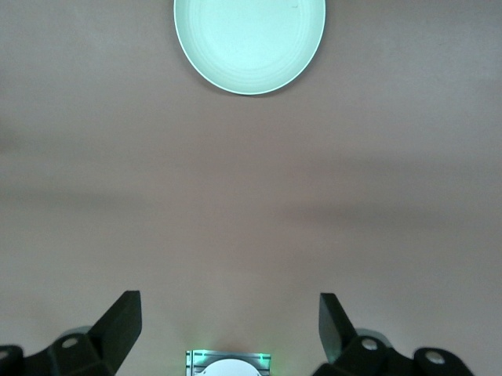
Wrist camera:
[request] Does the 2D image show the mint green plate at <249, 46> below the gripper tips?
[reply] No
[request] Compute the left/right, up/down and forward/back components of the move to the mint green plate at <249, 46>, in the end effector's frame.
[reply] 0.9 centimetres right, then 24.8 centimetres up, then 34.8 centimetres forward
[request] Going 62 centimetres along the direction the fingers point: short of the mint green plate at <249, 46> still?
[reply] No
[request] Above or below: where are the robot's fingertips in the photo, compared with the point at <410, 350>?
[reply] Above
